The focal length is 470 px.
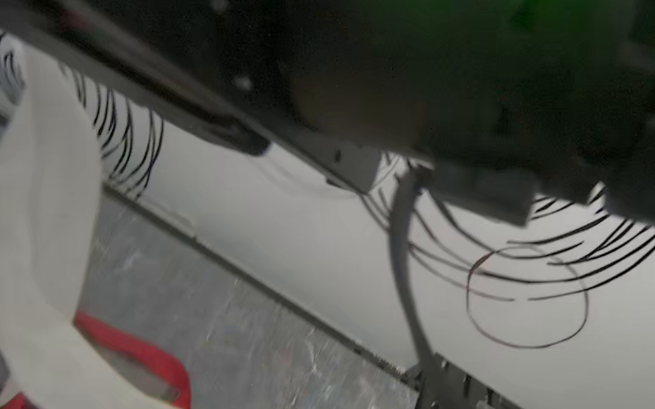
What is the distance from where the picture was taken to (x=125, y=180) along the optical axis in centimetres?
58.2

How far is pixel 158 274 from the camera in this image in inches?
18.13

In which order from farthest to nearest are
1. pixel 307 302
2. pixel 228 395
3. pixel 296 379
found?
pixel 307 302
pixel 296 379
pixel 228 395

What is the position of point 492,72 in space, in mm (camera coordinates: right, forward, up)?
(21, 59, 15)

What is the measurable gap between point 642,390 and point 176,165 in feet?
1.752

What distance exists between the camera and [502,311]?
451 mm

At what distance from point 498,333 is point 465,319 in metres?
0.037

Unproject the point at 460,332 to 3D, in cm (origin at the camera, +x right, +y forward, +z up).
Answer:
(14.4, 48.2, -12.9)

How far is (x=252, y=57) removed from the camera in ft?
0.233

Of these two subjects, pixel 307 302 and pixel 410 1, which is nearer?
pixel 410 1

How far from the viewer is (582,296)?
0.410 m

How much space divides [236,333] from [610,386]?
1.241ft

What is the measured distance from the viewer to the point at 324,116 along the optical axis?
79mm

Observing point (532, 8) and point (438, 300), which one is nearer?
point (532, 8)

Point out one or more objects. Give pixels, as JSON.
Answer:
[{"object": "white ribbon", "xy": [51, 269]}]

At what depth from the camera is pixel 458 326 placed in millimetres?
480

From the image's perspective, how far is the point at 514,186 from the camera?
0.068m

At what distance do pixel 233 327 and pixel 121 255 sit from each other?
11.8cm
